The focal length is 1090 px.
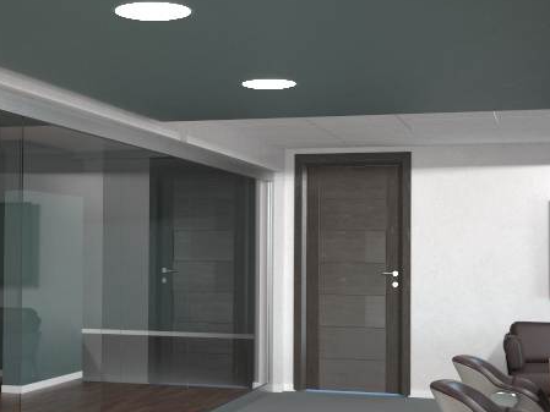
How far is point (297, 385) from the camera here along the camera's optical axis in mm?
9810

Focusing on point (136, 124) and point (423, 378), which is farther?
point (423, 378)

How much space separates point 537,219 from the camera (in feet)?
30.9

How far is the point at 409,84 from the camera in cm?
513

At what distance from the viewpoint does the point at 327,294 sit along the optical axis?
9.85 m

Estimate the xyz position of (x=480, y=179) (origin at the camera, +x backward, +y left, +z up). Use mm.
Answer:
(-9533, -1750, 229)

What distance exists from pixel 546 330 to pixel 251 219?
249 cm

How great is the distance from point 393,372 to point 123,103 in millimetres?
4819

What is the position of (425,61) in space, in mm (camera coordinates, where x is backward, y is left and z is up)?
(-4512, -607, 587)

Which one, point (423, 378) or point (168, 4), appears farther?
point (423, 378)

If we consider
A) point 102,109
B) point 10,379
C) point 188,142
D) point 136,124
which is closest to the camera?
point 10,379

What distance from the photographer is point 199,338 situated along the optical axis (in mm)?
7658

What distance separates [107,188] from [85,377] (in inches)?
41.7

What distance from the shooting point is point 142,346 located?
6.54m

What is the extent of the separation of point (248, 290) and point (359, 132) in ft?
5.23

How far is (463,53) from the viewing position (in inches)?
170

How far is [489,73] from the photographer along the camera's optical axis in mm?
4829

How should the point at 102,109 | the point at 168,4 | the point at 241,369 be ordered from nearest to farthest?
the point at 168,4 < the point at 102,109 < the point at 241,369

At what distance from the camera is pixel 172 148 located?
7.05 meters

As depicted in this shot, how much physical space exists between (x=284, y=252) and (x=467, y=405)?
593cm

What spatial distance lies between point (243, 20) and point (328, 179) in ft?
20.5

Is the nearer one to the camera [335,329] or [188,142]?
[188,142]

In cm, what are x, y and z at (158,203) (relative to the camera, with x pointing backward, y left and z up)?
(-684, 74, 2)
